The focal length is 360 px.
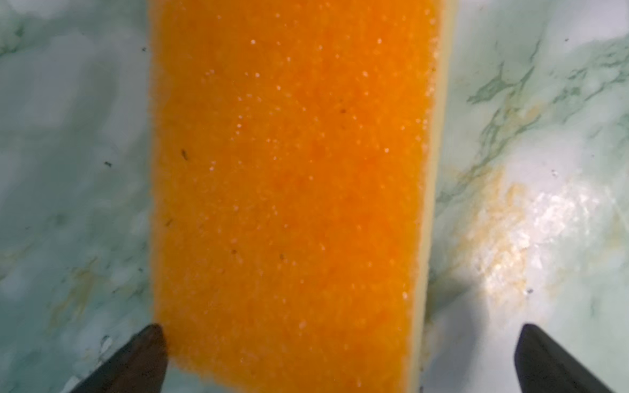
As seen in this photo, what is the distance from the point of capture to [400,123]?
0.073 m

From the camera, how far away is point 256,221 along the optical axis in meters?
0.090

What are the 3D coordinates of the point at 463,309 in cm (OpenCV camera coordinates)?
(4.6, 3.2, 11.4)

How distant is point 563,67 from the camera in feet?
0.342

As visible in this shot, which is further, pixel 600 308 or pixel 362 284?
pixel 600 308

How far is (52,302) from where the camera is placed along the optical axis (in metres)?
0.127

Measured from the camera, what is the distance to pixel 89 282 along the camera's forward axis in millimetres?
125

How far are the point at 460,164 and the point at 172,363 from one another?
98 mm

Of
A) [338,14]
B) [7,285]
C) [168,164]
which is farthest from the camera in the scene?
[7,285]

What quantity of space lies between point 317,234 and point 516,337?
0.074 metres

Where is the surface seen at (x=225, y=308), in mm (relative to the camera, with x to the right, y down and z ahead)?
(-22, 26, 98)

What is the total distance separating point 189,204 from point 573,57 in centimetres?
12.1

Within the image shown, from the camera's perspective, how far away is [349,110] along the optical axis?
77mm

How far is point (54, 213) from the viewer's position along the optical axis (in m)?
0.124

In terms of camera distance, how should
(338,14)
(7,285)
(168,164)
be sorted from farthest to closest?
(7,285), (168,164), (338,14)

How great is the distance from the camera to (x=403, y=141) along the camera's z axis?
0.074 metres

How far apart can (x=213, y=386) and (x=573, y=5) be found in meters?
0.159

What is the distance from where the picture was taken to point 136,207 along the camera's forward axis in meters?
0.121

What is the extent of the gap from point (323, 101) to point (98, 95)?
0.276ft

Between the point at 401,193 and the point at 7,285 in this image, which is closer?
the point at 401,193

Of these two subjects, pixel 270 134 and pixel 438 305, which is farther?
pixel 438 305

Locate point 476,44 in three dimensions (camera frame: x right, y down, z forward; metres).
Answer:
(0.052, -0.045, 0.106)

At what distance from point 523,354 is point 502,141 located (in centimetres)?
5.5
